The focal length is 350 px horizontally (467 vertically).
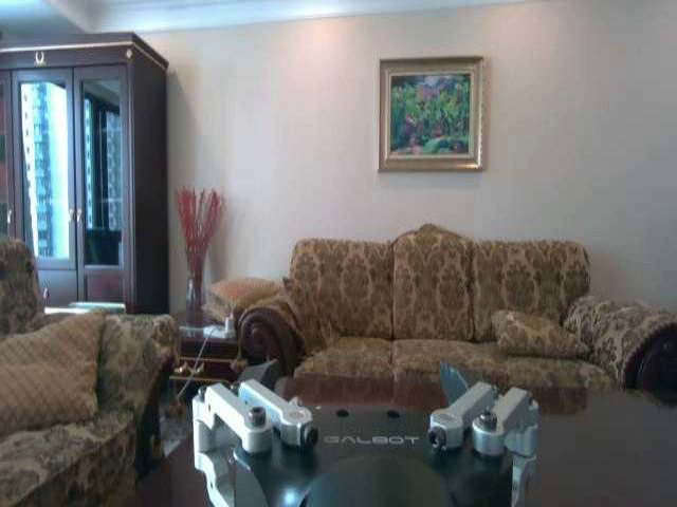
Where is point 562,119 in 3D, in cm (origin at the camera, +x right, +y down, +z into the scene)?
(168.3, -76.2, 259.1)

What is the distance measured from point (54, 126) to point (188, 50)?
1.13m

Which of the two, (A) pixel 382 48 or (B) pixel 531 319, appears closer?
(B) pixel 531 319

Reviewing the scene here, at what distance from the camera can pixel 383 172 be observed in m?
2.77

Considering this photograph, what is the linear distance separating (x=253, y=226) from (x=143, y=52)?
4.249ft

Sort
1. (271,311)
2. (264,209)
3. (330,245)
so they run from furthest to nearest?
(264,209)
(330,245)
(271,311)

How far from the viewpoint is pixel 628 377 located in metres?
1.67

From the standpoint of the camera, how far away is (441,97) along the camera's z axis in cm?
268.7

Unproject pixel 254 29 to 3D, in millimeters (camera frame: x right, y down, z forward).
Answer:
(-730, -1419, 2884)

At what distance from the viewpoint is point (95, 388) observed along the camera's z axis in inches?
52.63

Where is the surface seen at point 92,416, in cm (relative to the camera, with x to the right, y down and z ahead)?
(-90.7, 44.9, 124.4)

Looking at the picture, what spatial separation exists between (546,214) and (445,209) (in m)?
0.75

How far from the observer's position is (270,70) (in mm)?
2871

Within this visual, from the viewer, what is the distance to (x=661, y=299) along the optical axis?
248.4 centimetres

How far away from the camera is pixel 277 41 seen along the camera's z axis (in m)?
2.86

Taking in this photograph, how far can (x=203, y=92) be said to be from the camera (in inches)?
115.84

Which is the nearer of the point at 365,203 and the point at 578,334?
the point at 578,334

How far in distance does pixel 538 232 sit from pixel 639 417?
165.5 cm

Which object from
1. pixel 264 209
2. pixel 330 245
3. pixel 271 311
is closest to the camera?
pixel 271 311

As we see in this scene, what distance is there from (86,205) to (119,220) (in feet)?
0.89

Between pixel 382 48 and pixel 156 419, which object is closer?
pixel 156 419

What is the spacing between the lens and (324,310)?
2443 millimetres

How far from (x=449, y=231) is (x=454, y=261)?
0.26 m
